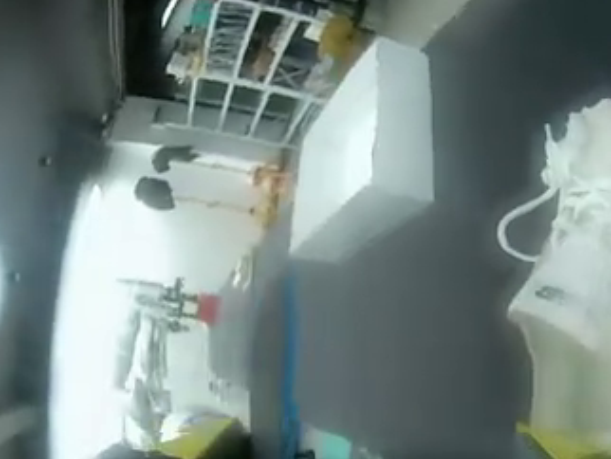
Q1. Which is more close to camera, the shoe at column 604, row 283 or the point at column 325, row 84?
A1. The shoe at column 604, row 283.

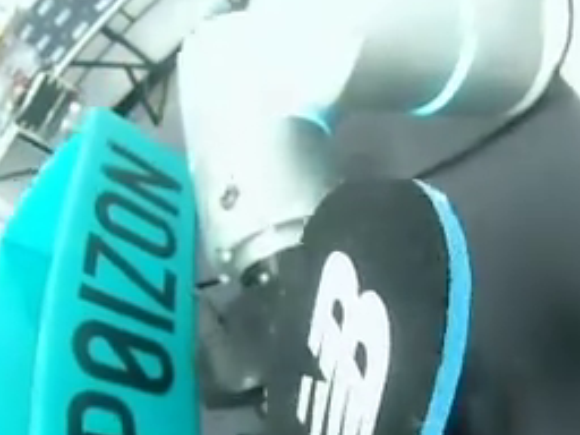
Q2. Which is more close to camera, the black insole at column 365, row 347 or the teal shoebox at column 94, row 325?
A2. The black insole.

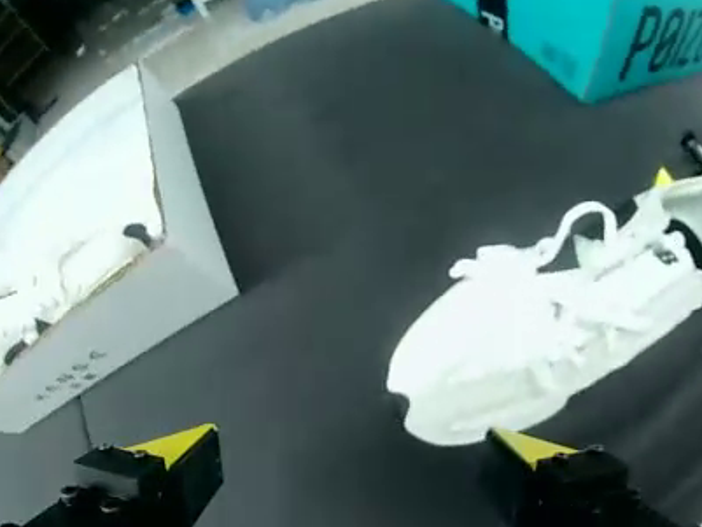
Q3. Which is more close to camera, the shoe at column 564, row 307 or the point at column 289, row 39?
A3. The shoe at column 564, row 307.

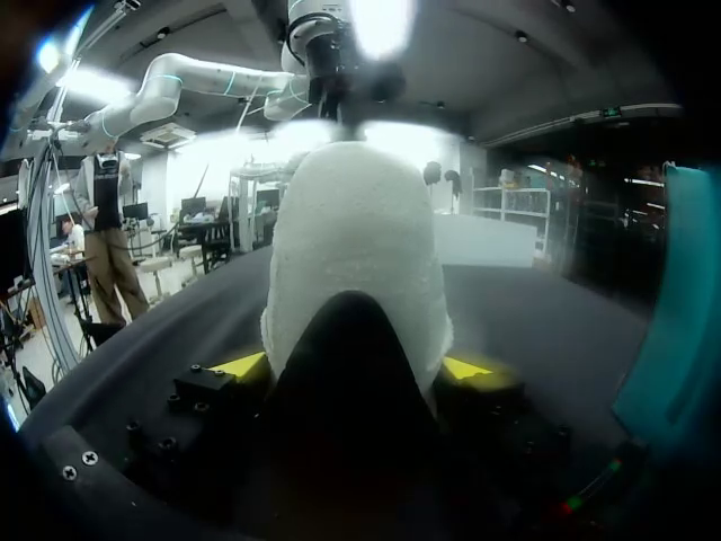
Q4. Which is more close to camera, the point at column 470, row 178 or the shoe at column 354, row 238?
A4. The shoe at column 354, row 238.

